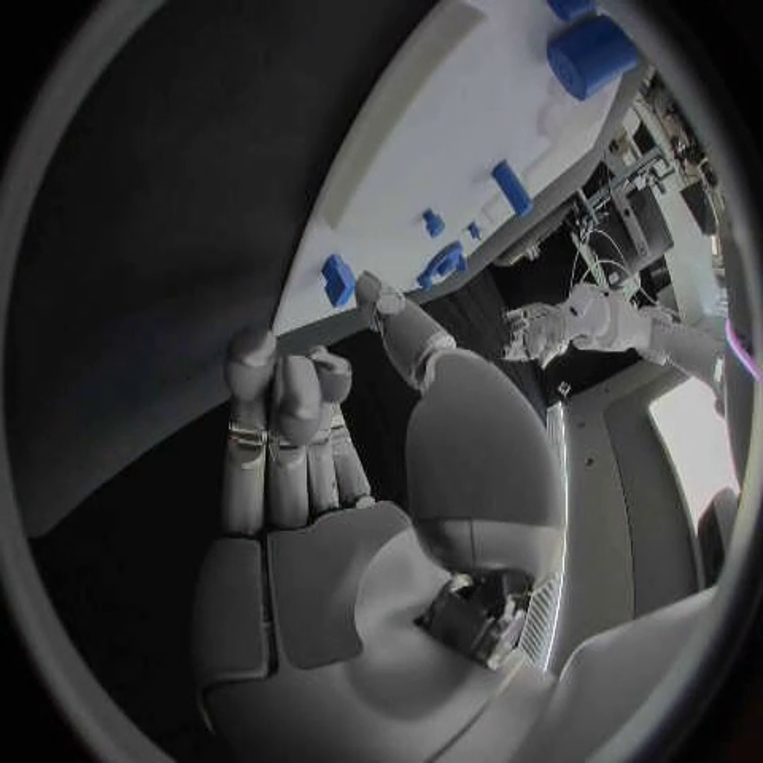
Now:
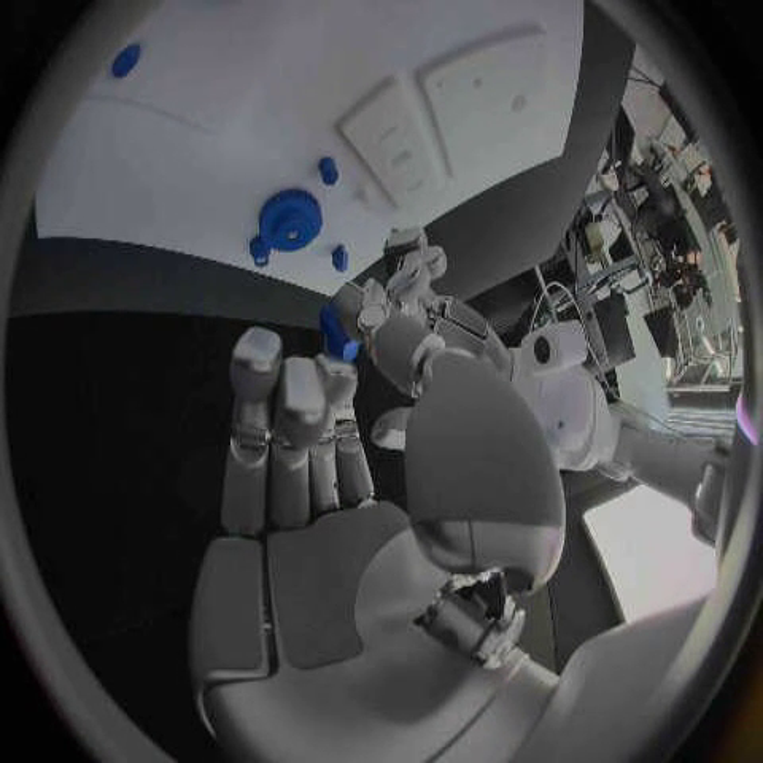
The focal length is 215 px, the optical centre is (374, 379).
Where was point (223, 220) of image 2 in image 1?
[410, 272]
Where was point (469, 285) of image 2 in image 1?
[524, 228]
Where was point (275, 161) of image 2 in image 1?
[449, 235]
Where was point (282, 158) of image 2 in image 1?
[452, 232]
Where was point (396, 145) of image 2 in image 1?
[507, 205]
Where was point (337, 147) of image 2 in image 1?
[479, 216]
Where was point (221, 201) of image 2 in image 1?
[414, 263]
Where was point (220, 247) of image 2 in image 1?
[400, 286]
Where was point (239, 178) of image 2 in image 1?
[428, 249]
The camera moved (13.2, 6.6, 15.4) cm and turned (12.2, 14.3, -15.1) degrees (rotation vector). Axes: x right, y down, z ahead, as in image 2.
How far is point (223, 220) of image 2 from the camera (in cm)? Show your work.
Match in image 1: (410, 272)
Lens distortion: too large to triangulate
Depth ≈ 14.2 cm
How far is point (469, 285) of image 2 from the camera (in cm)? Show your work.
Match in image 1: (524, 228)
Lens distortion: too large to triangulate
Depth ≈ 51.4 cm
